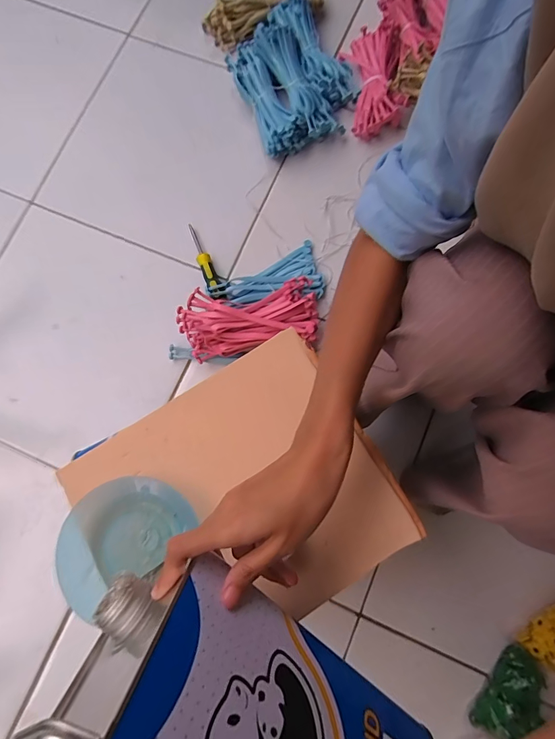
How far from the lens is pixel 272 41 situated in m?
0.66

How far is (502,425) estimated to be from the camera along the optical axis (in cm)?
28.6

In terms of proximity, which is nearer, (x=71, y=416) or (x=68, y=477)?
(x=68, y=477)

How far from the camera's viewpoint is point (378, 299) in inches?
12.24

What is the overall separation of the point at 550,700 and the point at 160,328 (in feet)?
2.59

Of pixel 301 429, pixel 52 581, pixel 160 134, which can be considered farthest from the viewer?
pixel 160 134

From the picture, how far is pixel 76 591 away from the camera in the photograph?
1.138 ft

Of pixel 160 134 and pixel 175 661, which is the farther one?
pixel 160 134

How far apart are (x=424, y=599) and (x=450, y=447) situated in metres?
0.23

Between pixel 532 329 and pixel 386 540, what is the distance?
0.23m

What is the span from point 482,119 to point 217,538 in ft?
0.92

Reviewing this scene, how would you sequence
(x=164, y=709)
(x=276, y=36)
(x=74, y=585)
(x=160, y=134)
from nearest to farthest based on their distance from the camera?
(x=164, y=709) < (x=74, y=585) < (x=276, y=36) < (x=160, y=134)

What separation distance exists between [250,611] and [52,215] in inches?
28.45

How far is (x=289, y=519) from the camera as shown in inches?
10.04

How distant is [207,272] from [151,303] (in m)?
0.12

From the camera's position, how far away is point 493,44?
0.19m

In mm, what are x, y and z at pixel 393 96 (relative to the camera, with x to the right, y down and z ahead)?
(195, -461, 664)

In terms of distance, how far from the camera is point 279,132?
650mm

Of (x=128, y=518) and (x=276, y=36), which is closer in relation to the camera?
(x=128, y=518)

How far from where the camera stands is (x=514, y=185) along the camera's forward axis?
7.81 inches

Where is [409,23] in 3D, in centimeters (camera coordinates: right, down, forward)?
(23.1, -60.5, 68.8)

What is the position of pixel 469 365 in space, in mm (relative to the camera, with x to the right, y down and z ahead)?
(124, -2, 253)

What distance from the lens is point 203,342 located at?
0.62 meters
